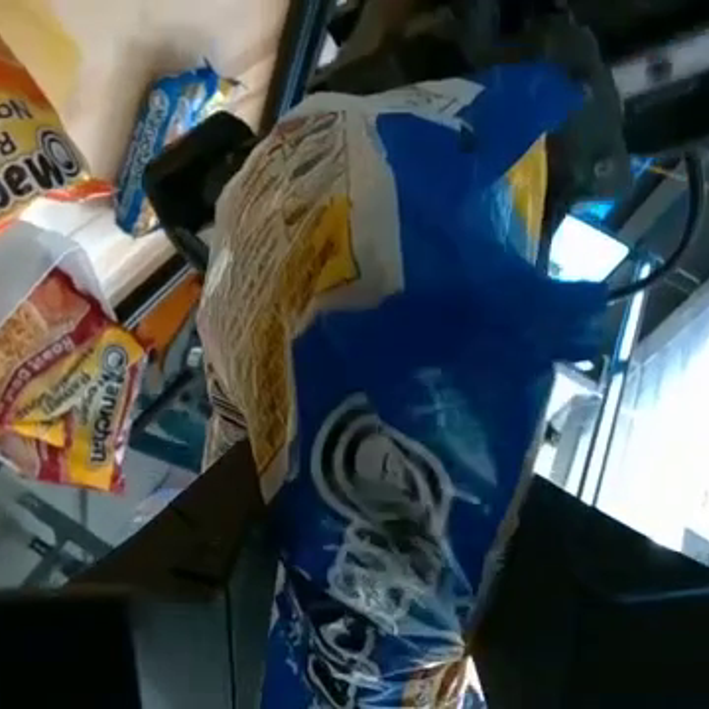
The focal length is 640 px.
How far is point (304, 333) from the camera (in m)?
0.076
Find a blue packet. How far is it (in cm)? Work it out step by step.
Location: (186, 97)
Edge pixels: (116, 221), (206, 64)
Apparent span = sqrt((206 - 116)^2 + (221 - 64)^2) = 181 px
Actual span ≈ 13.8 cm
Depth = focal length * actual span / apparent span = 640 * 13.8 / 181 = 48.8 cm
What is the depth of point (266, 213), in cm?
8.8
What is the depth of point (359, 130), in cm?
7.9
